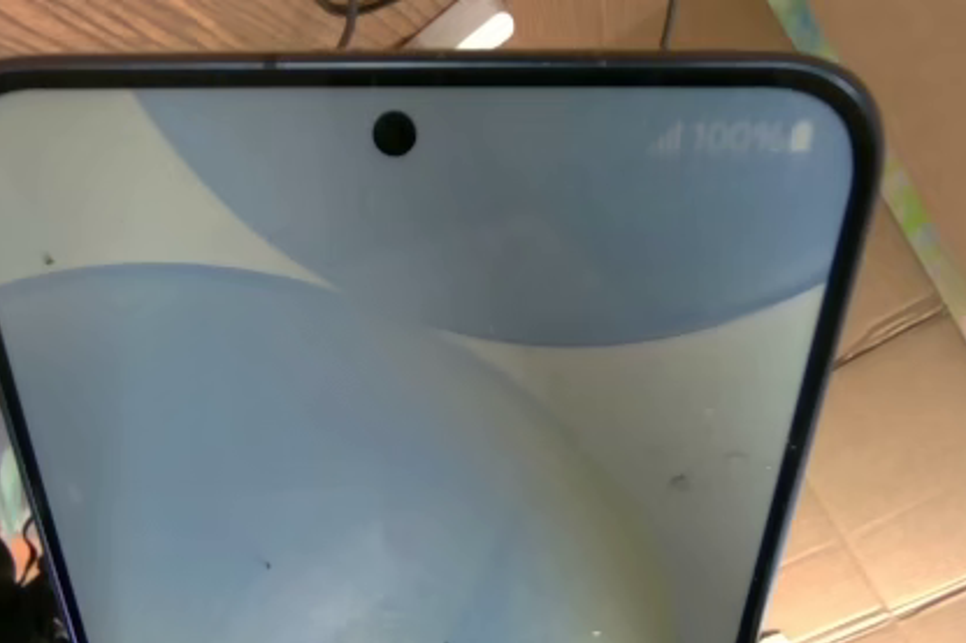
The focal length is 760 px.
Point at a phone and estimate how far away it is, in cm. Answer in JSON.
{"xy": [407, 302], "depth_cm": 6.2}
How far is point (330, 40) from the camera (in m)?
0.432
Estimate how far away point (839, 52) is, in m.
0.770
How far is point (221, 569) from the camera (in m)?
0.076
